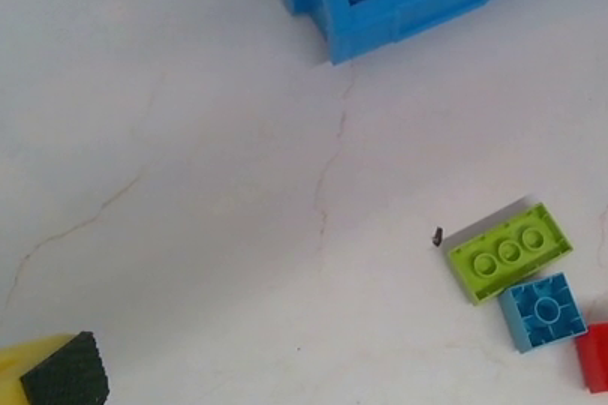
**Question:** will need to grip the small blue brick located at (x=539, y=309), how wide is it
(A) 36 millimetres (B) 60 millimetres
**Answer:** (A) 36 millimetres

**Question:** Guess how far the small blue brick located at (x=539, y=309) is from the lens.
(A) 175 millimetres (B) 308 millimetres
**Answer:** (B) 308 millimetres

